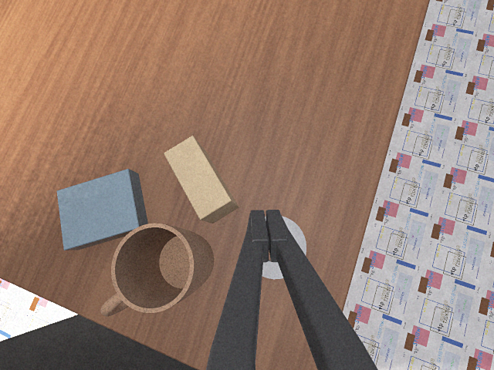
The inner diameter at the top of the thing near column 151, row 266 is 6 cm.
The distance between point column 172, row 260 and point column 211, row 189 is 10 cm.
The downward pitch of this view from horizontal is 76 degrees.
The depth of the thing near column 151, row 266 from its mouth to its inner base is 8 cm.
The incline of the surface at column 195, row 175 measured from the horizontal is 0 degrees.
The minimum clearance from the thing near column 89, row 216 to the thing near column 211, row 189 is 5 cm.
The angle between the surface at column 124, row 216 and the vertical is 90 degrees.
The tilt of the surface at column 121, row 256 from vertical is 1 degree.
